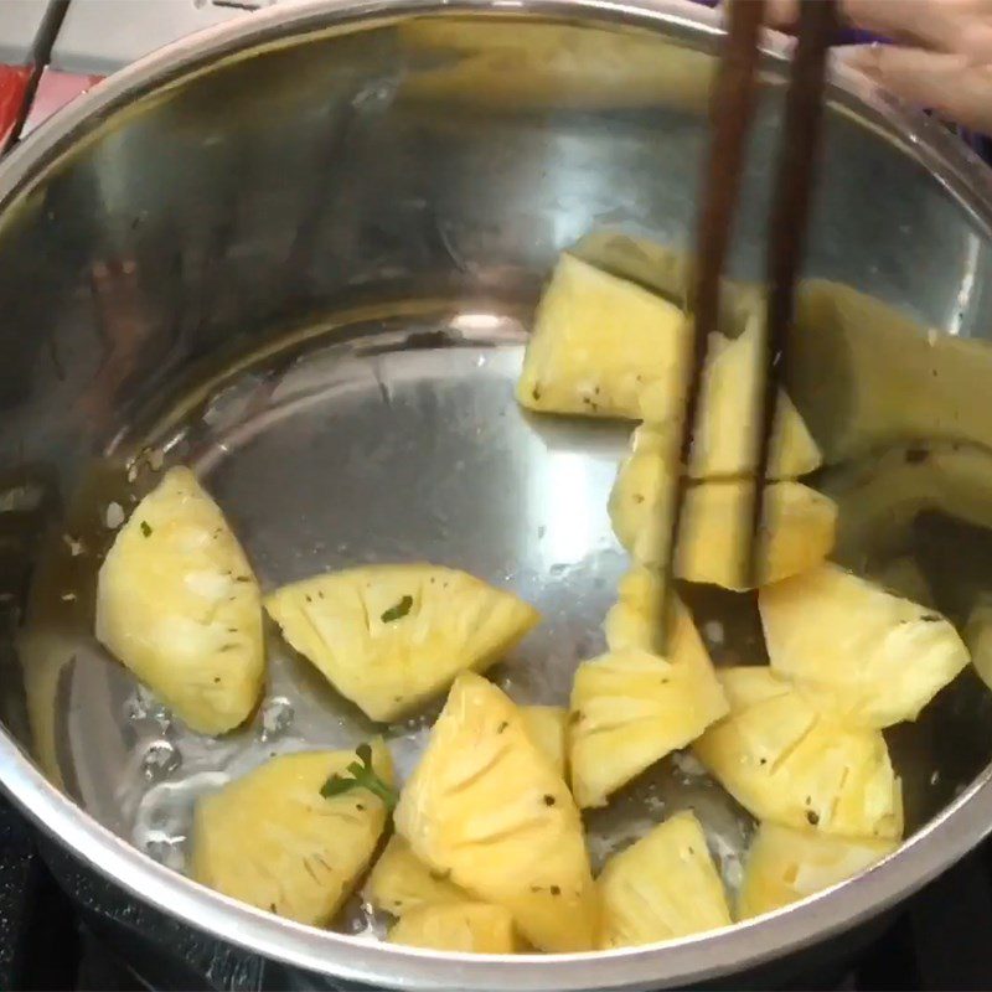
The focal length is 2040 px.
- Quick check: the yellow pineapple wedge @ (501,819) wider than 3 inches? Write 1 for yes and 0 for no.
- 0
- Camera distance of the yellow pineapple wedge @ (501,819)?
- 18 inches
